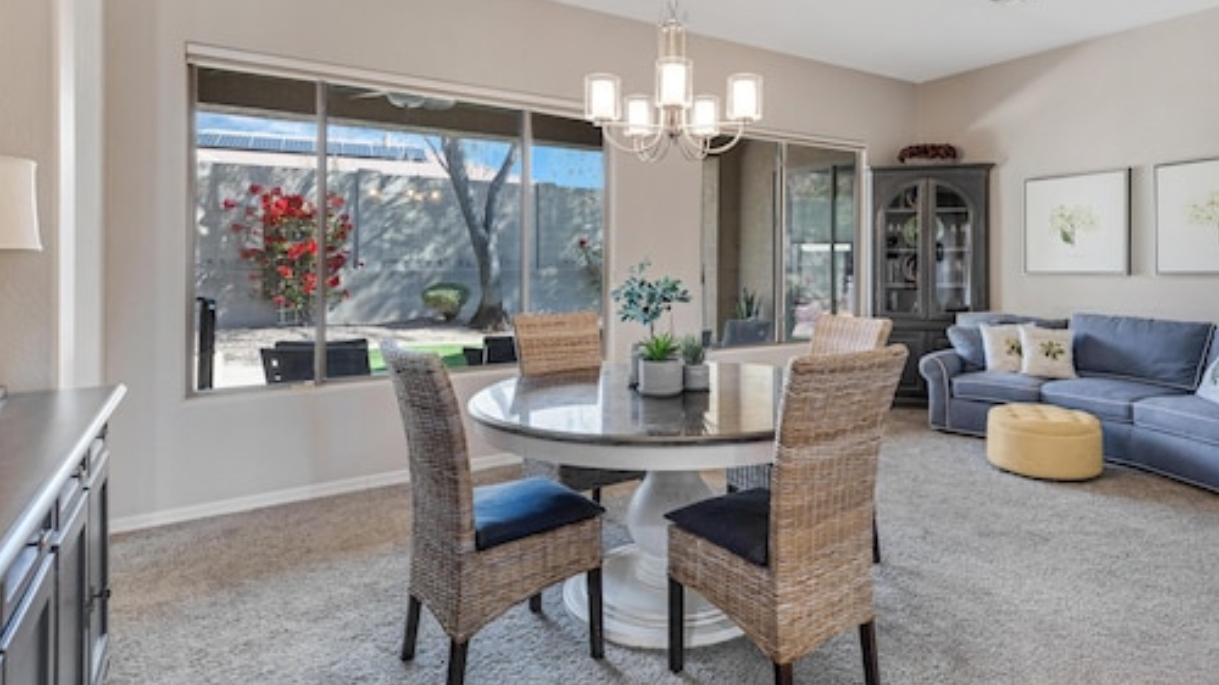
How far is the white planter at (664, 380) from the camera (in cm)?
265.4
